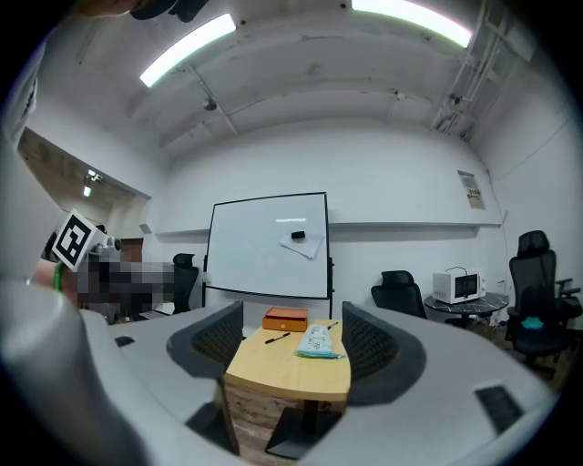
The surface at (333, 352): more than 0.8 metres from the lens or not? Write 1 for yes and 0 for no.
0
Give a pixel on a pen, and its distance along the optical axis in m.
(278, 338), 0.56 metres
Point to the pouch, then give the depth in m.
(315, 344), 0.44 metres
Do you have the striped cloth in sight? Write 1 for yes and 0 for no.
0
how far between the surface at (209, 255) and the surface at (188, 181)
1.50 metres
